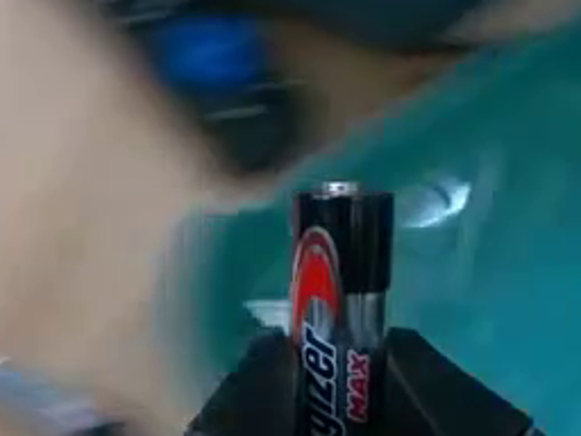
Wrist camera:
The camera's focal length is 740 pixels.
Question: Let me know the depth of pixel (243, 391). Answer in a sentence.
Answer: Its depth is about 83 millimetres.

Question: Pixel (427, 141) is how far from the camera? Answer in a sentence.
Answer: That's 283 millimetres.

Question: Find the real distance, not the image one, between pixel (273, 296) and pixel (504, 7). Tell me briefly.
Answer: roughly 160 millimetres

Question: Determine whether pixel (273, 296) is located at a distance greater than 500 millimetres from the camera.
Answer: No.

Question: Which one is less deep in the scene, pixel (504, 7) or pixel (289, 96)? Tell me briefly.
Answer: pixel (289, 96)

